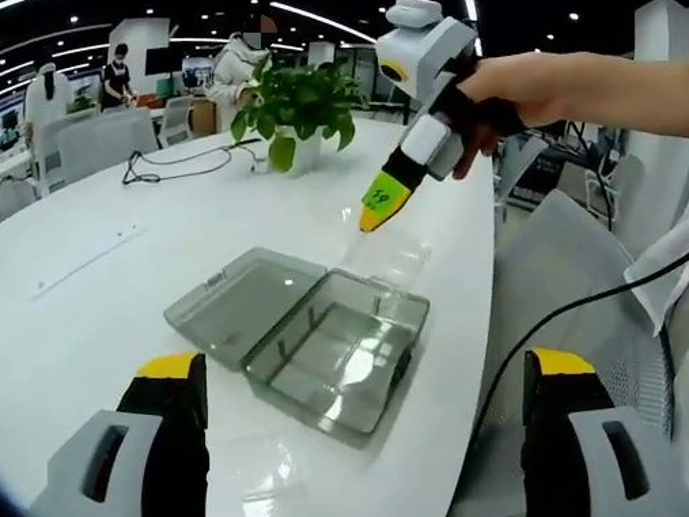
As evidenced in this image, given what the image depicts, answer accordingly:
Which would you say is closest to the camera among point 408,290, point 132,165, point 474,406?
point 474,406

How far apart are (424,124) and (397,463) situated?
254 millimetres

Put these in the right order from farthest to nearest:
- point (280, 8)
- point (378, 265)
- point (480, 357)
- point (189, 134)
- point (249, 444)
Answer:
point (280, 8) → point (189, 134) → point (378, 265) → point (480, 357) → point (249, 444)

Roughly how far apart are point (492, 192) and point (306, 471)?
0.803 metres

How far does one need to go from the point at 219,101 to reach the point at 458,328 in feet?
5.018

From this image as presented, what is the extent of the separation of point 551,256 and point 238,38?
171.9 centimetres

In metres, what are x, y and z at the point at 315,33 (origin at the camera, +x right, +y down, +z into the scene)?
(-0.646, -4.383, 4.339)

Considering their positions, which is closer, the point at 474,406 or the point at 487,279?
the point at 474,406

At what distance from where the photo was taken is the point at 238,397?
0.739ft

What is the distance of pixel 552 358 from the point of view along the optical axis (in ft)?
0.275

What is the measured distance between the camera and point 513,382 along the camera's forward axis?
0.732 ft

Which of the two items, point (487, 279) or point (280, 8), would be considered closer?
point (487, 279)

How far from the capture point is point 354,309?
0.332 m

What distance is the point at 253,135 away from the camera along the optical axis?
3.578 feet

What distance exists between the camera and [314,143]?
703 millimetres

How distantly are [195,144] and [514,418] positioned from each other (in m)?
1.231

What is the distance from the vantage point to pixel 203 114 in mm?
3808

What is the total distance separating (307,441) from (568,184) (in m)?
3.026

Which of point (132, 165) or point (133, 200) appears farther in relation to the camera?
point (132, 165)

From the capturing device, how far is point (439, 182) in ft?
2.460

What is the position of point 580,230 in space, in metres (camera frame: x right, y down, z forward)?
(0.289, -0.026, 0.262)

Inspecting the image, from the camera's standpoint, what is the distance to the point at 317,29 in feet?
13.801

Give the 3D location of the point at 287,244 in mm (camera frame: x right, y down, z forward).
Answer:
(-89, -21, 440)
